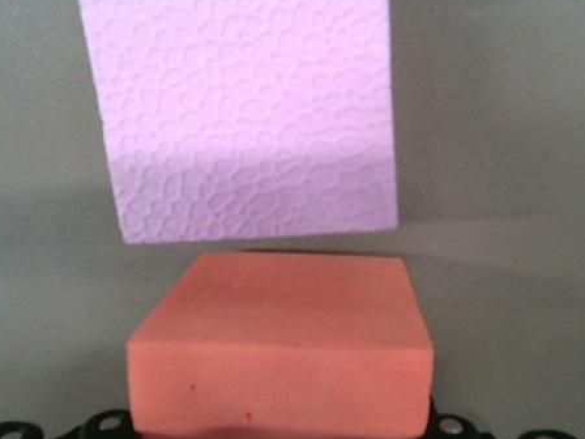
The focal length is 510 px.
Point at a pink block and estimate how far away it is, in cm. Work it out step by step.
Position in the image: (247, 79)
Edge pixels: (98, 100), (389, 68)
Span in the image = √((389 - 98)² + (100 - 68)²) = 293 px
Actual span ≈ 5.8 cm
Depth = focal length · actual span / span in the image = 510 · 5.8 / 293 = 10.1 cm
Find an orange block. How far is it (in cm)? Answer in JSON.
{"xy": [281, 348], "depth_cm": 10.4}
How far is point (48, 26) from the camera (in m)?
0.16
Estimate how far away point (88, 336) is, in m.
0.19
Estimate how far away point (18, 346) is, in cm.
19.2
